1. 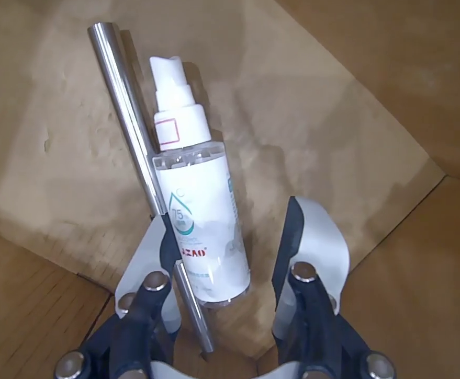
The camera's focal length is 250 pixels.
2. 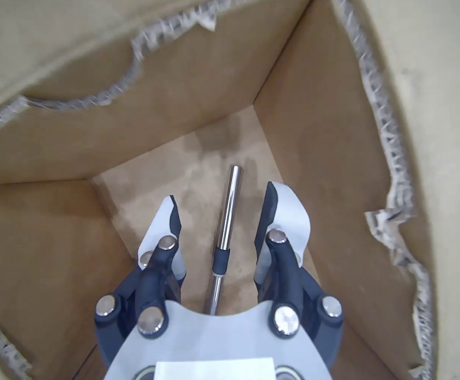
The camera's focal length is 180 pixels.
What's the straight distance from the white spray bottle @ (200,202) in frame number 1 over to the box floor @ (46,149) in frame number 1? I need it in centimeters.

11.0

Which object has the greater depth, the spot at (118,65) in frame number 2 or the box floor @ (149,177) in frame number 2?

box floor @ (149,177) in frame number 2

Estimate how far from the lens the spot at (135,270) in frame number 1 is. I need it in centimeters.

9.4

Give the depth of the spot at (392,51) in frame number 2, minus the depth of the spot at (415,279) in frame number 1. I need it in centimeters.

-7.6

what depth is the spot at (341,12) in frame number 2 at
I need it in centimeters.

7.4

